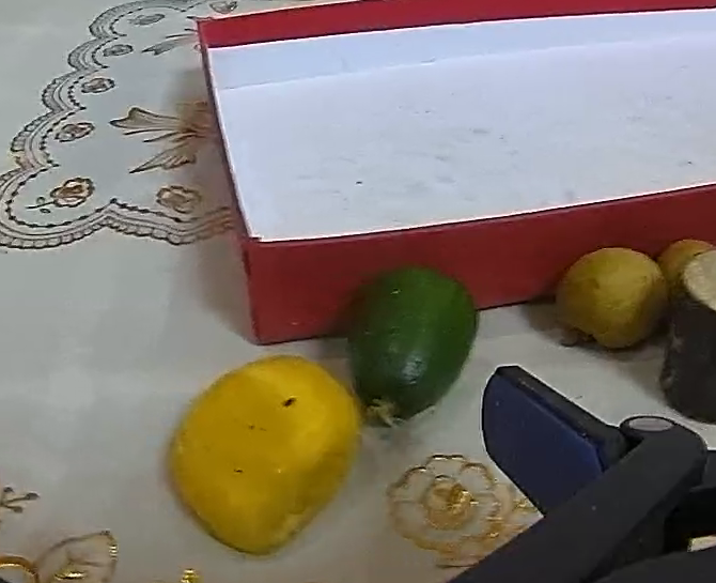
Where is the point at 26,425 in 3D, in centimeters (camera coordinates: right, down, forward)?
(-8.6, 3.7, 19.6)

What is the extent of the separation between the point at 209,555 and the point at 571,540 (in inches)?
4.33

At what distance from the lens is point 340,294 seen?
0.218 m

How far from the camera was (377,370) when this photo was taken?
0.620 feet

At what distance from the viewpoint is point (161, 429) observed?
19.7 cm

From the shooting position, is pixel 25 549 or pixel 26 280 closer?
pixel 25 549

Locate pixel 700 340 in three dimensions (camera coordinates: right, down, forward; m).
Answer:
(0.086, 0.014, 0.188)

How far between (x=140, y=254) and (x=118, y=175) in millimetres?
57

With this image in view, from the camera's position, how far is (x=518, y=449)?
0.129 m

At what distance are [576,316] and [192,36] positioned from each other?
0.965ft

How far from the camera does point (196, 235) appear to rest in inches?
10.51

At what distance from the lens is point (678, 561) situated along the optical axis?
7.0 centimetres

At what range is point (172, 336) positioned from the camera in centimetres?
22.6

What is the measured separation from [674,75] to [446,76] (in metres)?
0.118

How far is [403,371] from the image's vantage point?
188 mm

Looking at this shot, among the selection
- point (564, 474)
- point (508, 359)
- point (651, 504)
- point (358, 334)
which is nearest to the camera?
point (651, 504)

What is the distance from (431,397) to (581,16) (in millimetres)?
271

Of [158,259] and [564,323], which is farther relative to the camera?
[158,259]

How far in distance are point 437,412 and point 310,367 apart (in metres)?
0.038

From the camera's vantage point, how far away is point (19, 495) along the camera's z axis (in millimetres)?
177

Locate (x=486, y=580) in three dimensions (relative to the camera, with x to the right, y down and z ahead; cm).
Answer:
(1.2, 2.7, 7.1)

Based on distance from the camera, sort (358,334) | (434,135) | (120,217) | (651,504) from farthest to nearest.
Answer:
1. (434,135)
2. (120,217)
3. (358,334)
4. (651,504)
